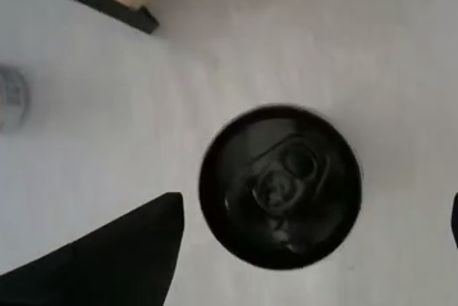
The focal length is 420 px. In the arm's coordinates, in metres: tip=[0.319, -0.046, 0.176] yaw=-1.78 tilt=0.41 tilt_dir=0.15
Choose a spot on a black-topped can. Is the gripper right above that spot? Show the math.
Black-topped can: pixel (279, 186)
Spot straight below the gripper: (318, 200)
Gap right in the picture ≈ -0.012 m
Gap up in the picture ≈ 0.005 m
Picture right, in the arm's axes = (cos(yaw), sin(yaw)) = (cos(-1.78), sin(-1.78)) = (-0.208, -0.978)
Picture up, in the arm's axes = (-sin(yaw), cos(yaw)) = (0.978, -0.208)
Move = gap right × picture right + gap up × picture up = -0.012 × (-0.208, -0.978) + 0.005 × (0.978, -0.208) = (0.007, 0.011) m
New position = tip + move = (0.319, -0.046) + (0.007, 0.011) = (0.326, -0.035) m
Distance to move = √(0.007² + 0.011²) = 0.013 m
Lined up (within 0.02 m)? 0.013 < 0.02, so yes
